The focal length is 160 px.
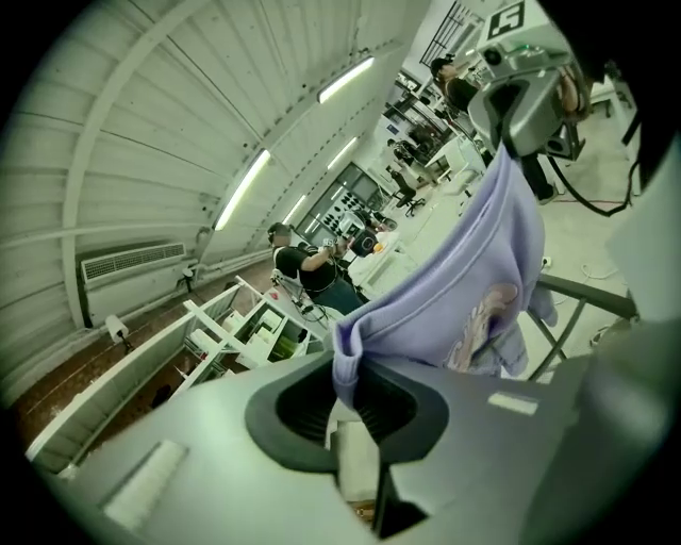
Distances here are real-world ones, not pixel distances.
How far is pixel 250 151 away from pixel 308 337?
2.787m

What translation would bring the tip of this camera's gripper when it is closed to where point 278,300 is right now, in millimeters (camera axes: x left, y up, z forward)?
(1036, -416, 2467)

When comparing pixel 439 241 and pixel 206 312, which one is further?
pixel 439 241

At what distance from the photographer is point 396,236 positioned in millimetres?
1371

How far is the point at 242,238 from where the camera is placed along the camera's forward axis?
3404mm

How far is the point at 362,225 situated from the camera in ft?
5.168

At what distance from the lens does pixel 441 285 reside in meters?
0.097

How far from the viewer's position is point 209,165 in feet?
4.366

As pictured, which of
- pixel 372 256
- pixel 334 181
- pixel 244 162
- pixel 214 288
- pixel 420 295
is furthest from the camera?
pixel 334 181

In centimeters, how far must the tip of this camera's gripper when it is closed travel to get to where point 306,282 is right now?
147.4

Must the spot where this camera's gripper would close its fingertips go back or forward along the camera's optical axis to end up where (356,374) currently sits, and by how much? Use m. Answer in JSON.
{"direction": "back", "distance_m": 0.036}

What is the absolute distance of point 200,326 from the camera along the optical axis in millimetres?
1428

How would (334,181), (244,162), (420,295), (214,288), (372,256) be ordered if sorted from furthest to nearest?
(334,181), (214,288), (244,162), (372,256), (420,295)

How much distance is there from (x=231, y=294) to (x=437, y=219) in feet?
11.464

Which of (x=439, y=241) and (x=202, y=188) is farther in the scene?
(x=439, y=241)

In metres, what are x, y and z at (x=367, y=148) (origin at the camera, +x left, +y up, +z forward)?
(-0.920, 4.119, 4.529)

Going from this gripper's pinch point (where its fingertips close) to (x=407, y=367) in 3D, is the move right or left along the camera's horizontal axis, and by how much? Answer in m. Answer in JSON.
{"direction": "right", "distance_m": 0.024}

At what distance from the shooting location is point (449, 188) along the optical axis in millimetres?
1821

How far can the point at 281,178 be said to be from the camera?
3051mm

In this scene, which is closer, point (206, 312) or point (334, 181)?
point (206, 312)

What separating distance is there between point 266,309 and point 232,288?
598 millimetres

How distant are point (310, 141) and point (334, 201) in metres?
2.052

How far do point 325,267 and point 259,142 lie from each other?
2010mm

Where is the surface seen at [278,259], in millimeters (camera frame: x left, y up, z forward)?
(605, 133, 1525)

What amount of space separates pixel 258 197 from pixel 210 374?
3.031 m

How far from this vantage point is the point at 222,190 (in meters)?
1.828

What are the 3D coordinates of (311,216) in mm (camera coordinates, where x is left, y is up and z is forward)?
(876, 1721, 4753)
